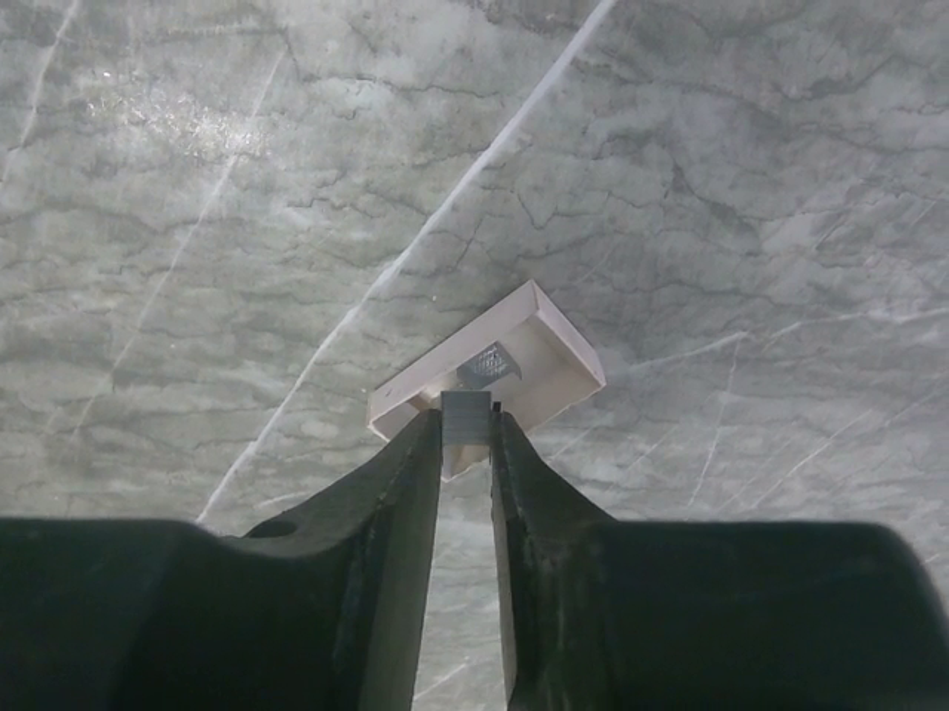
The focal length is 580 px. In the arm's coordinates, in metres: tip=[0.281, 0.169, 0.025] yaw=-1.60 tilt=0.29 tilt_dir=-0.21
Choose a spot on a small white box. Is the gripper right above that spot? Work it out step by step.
Small white box: pixel (561, 371)
Spot straight below the gripper: (464, 424)
Gap right in the image ≈ 0.025 m
Gap up in the image ≈ 0.010 m
Image right, in the arm's axes = (cos(yaw), sin(yaw)) = (cos(-1.60), sin(-1.60)) = (-0.029, -1.000)
Image up, in the arm's axes = (-sin(yaw), cos(yaw)) = (1.000, -0.029)
Move = gap right × image right + gap up × image up = 0.025 × (-0.029, -1.000) + 0.010 × (1.000, -0.029) = (0.009, -0.025) m
Goal = tip + move = (0.281, 0.169) + (0.009, -0.025) = (0.290, 0.144) m
Length of the move = √(0.009² + (-0.025)²) = 0.027 m
Lined up (within 0.02 m)? 0.027 ≥ 0.02, so no
